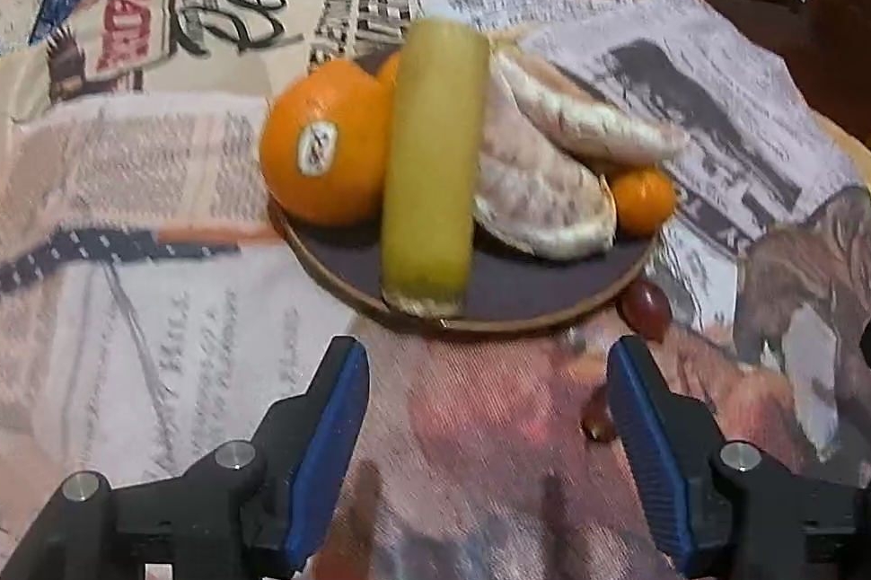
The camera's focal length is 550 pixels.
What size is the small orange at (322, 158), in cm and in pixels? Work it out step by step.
True span ≈ 6.7 cm
Opposite edges: (313, 223), (336, 60)
Span in pixels = √((336 − 313)² + (223 − 60)²) = 165 px
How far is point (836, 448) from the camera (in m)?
0.20
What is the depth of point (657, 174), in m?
0.25
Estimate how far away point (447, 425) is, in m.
0.19
